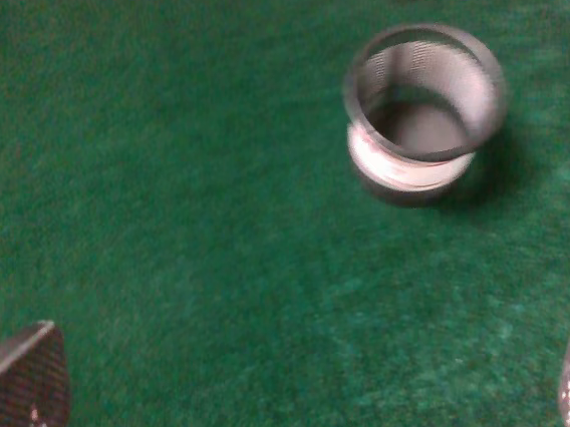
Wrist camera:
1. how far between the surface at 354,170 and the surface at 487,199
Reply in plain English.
The distance is about 3.7 in.
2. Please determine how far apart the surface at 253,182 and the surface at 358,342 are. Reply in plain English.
I'd say 5.3 in.
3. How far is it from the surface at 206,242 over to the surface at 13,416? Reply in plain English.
My estimate is 12.8 in.
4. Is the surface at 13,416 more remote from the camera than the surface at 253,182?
No
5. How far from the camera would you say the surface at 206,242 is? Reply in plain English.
Roughly 16.8 in from the viewpoint.
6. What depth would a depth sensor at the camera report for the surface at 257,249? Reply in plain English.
It's roughly 16.6 in from the lens.
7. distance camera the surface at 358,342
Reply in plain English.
About 15.7 in.
